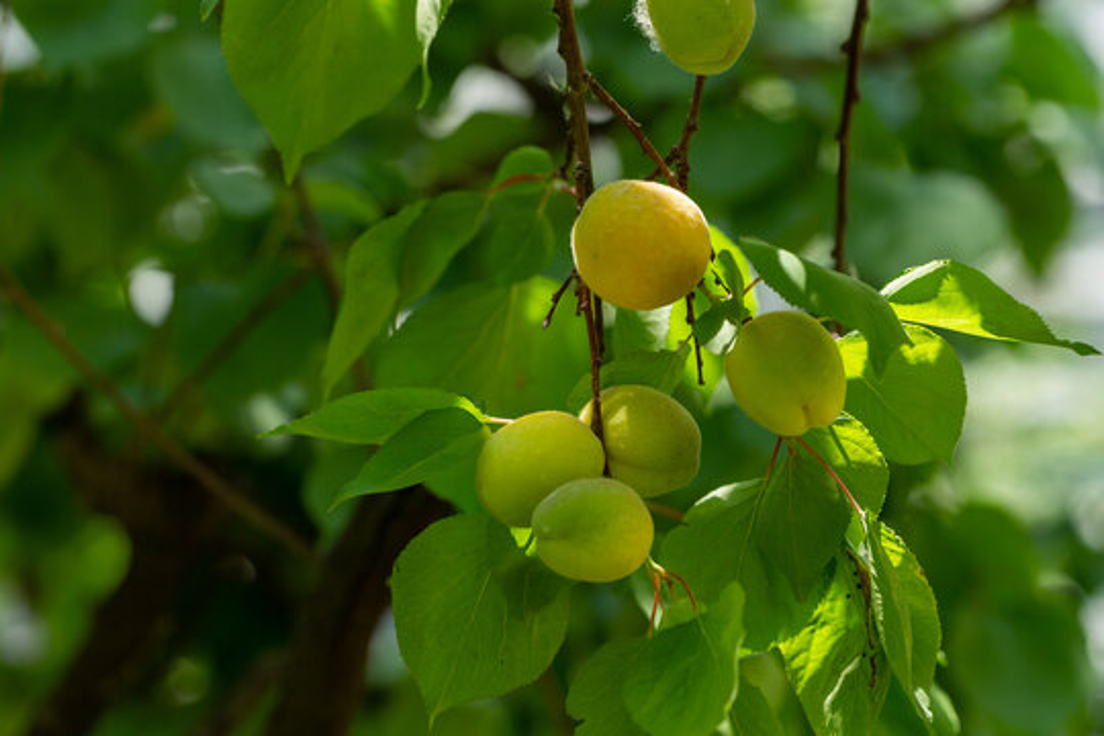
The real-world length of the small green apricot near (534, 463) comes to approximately 39mm.
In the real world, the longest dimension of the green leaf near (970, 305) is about 68mm.
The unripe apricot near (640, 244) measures 41mm across.
